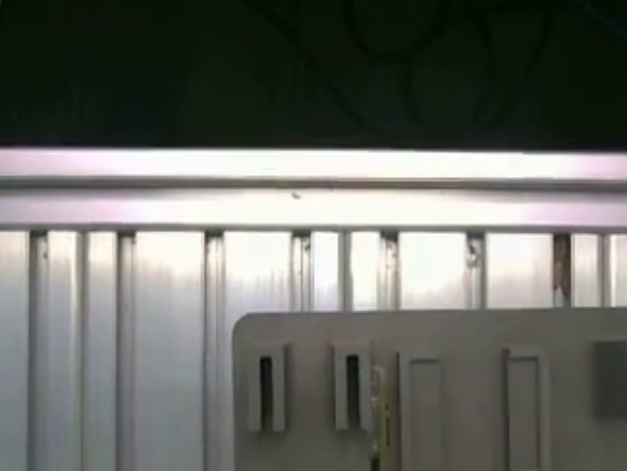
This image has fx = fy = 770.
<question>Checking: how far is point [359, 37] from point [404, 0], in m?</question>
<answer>0.090 m</answer>
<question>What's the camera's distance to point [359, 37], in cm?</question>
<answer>123.0 cm</answer>
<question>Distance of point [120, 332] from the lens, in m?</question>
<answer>0.349 m</answer>
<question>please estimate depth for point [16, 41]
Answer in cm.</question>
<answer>123.7 cm</answer>
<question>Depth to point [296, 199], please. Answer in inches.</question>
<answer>14.0 in</answer>
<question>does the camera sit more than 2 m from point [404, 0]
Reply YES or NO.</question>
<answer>NO</answer>
